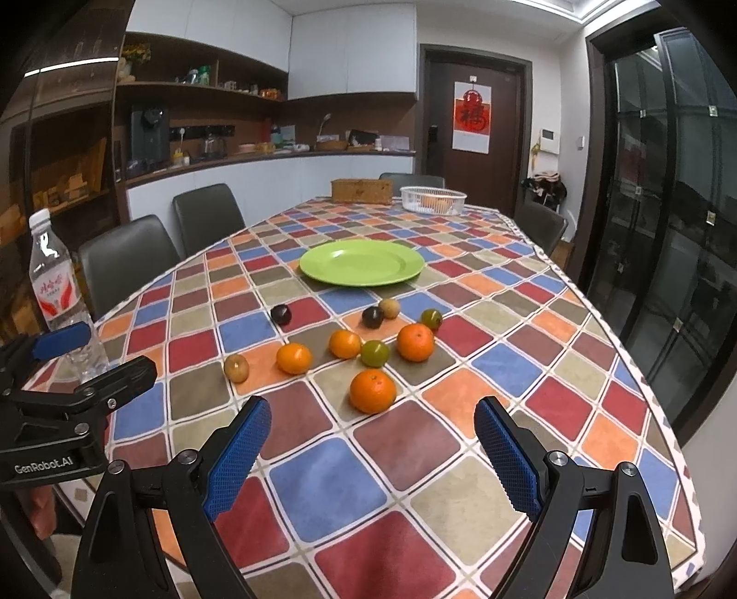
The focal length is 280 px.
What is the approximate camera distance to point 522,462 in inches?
2.72

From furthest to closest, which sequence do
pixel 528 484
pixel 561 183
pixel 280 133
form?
pixel 280 133 → pixel 561 183 → pixel 528 484

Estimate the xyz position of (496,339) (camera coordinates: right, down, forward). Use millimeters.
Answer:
(157, 27, 336)

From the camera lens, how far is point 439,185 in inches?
54.42

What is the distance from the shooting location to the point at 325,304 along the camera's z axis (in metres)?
0.40

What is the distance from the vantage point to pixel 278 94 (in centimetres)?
171.0

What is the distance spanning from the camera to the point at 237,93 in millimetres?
1305

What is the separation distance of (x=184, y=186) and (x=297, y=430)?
128.4 cm

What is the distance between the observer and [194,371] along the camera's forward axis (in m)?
0.27

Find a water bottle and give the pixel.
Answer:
(58, 295)

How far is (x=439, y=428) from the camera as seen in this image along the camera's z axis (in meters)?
0.23

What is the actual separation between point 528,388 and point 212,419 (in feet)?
1.03

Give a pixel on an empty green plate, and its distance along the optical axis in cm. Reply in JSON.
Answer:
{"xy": [362, 263], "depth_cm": 52.3}

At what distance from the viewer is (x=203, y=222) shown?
3.452ft

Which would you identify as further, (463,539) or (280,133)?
(280,133)

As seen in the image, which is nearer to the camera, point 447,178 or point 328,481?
point 328,481

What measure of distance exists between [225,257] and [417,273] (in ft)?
1.42

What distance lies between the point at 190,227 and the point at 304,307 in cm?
97.5

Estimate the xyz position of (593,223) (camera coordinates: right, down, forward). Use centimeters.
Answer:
(152.0, -64.9, 144.9)
